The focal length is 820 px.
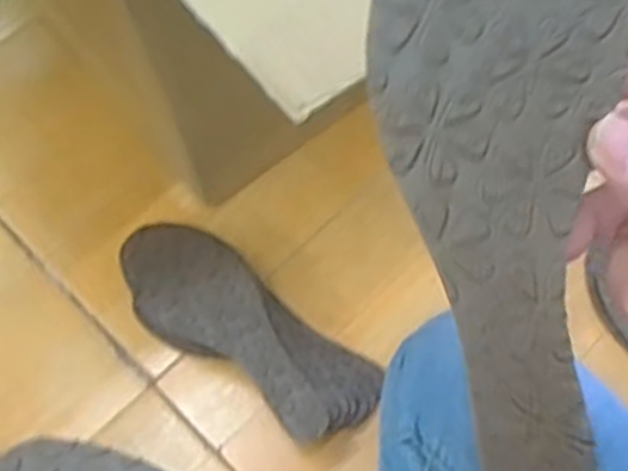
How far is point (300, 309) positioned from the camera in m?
0.702

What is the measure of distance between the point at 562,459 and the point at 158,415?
478 millimetres

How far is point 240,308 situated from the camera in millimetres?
658

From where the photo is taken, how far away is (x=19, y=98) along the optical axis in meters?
0.830

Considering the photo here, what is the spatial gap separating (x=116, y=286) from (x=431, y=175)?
0.527m

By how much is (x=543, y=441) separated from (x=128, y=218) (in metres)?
0.576

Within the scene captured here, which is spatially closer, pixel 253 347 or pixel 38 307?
pixel 253 347

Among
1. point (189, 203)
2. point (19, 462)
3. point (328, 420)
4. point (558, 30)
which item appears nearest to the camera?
point (558, 30)

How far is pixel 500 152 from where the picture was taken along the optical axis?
0.246 metres

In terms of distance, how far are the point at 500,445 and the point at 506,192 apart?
0.076 m

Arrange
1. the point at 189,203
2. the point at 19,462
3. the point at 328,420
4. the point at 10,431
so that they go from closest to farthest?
the point at 19,462 → the point at 328,420 → the point at 10,431 → the point at 189,203

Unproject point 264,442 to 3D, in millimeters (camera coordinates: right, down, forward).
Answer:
(-39, 165, 654)

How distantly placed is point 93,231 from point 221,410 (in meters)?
0.212

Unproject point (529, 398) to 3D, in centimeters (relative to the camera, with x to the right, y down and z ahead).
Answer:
(6.5, 4.9, 24.4)

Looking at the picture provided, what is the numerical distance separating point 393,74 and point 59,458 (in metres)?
0.181

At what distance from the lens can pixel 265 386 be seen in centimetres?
62.2

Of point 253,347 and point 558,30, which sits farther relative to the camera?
point 253,347

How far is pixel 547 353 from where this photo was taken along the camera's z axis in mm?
243

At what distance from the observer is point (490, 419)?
0.245 m

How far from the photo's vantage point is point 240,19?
1.328ft

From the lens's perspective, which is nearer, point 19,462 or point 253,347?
point 19,462

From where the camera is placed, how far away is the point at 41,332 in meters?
0.721

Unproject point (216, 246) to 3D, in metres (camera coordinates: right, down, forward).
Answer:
(-0.080, 0.009, 0.681)
